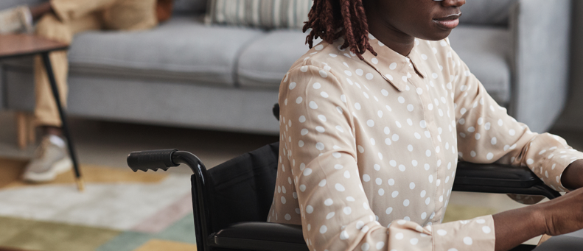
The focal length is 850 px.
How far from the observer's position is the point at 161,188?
3.04 meters

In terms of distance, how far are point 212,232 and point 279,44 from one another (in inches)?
81.7

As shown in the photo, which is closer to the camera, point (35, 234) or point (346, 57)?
point (346, 57)

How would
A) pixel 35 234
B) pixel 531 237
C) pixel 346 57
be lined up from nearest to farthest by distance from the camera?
1. pixel 531 237
2. pixel 346 57
3. pixel 35 234

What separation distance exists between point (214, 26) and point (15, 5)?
0.84 meters

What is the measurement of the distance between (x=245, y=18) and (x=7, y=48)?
99 centimetres

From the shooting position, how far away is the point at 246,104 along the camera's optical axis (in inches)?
125

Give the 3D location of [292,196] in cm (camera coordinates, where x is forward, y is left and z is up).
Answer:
(112, 0, -9)

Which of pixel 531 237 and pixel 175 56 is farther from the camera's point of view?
pixel 175 56

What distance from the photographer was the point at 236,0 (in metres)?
3.56

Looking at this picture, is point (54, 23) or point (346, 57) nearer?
point (346, 57)

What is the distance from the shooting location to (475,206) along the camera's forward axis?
2754 millimetres

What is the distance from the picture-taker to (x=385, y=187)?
3.53 feet

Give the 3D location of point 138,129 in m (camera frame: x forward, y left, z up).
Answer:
(3.81, 0.68, -0.02)

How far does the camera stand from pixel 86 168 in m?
3.30

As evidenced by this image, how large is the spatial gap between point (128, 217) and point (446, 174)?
1.78 m

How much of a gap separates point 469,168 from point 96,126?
2.87m

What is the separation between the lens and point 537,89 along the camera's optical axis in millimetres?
2891

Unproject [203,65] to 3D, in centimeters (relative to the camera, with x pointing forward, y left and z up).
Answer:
(317, 33, 22)

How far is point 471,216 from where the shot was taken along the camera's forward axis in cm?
268

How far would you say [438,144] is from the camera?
1.14 meters

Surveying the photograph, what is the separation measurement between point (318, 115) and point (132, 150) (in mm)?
2595

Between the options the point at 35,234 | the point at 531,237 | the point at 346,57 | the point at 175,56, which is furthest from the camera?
the point at 175,56
